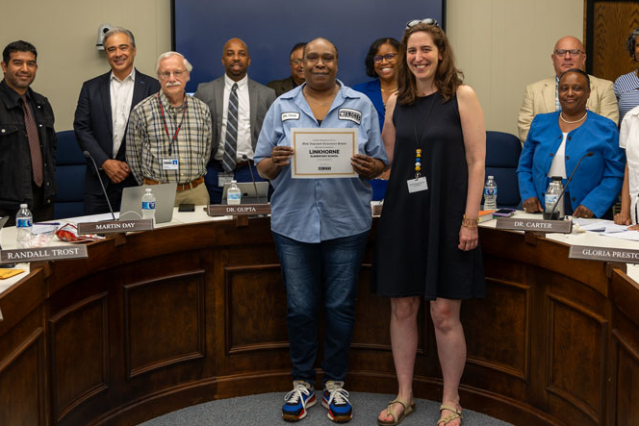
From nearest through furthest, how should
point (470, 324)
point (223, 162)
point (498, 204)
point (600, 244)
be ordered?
1. point (600, 244)
2. point (470, 324)
3. point (223, 162)
4. point (498, 204)

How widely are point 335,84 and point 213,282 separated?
1003mm

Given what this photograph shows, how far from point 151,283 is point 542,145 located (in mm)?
1844

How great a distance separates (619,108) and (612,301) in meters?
2.11

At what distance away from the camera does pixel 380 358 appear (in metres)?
3.19

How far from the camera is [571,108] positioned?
125 inches

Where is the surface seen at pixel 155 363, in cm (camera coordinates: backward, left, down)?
(-292, 68, 62)

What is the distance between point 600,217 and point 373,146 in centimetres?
121

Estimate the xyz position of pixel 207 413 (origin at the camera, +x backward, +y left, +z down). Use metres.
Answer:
(-2.98, 0.47, 0.84)

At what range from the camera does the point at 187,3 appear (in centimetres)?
494

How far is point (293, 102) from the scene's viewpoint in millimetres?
2789

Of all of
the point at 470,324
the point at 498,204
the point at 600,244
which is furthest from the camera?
the point at 498,204

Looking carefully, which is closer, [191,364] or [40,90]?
[191,364]

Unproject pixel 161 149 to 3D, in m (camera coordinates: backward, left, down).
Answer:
(-3.30, 0.75, -0.30)

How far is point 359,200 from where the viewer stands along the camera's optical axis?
2.79 metres

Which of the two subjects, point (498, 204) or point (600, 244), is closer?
point (600, 244)

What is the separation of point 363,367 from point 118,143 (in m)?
1.71

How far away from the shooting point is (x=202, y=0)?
195 inches

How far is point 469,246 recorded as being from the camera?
2.59 meters

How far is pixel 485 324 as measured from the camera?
299 centimetres

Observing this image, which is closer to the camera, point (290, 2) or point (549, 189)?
point (549, 189)

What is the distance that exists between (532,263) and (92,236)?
5.54 feet

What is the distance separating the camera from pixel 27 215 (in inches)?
105
